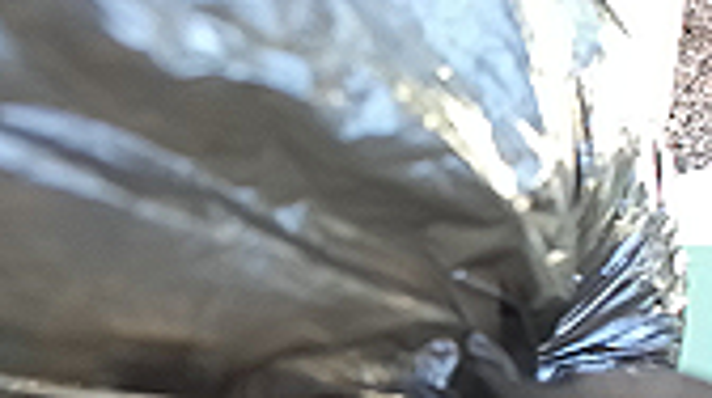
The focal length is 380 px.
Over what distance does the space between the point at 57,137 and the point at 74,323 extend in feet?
0.122

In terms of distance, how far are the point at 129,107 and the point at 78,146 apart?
0.036ft

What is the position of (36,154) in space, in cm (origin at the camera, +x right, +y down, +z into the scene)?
(-5.6, -0.8, 6.7)

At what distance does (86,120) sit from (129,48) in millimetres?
15

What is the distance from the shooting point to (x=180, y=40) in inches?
2.86

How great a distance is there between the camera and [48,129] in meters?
0.067

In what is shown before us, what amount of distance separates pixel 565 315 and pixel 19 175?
16.7 centimetres

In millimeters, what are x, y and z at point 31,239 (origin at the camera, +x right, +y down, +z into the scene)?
(-58, 7, 69)

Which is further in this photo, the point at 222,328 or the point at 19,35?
the point at 222,328

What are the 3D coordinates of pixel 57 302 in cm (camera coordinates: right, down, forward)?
(-5.8, 2.0, 7.4)

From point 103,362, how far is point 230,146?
0.175ft

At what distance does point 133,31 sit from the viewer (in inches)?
2.67

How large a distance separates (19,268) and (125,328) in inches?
0.88

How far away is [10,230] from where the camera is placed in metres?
0.067

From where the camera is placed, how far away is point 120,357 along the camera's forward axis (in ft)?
0.272

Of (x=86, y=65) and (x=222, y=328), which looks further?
(x=222, y=328)

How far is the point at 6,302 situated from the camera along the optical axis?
0.068m

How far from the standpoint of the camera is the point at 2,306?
6.7 centimetres

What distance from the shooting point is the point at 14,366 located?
0.075 m

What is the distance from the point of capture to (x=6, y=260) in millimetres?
67
